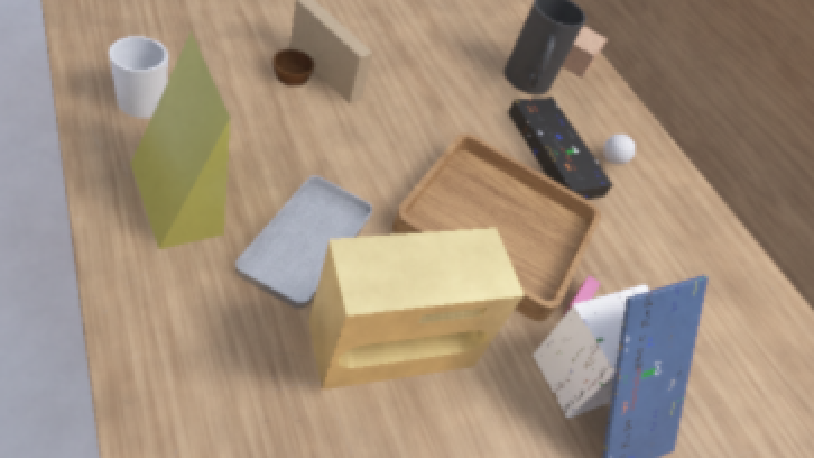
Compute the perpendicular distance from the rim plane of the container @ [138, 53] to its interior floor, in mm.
58
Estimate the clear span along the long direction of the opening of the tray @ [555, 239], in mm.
177
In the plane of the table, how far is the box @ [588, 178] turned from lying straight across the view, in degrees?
69
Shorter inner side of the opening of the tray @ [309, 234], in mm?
74
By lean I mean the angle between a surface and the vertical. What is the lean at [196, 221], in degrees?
0
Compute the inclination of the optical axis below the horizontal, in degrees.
49
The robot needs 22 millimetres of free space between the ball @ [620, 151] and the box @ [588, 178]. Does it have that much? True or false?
true
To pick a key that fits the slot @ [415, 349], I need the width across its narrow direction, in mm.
40
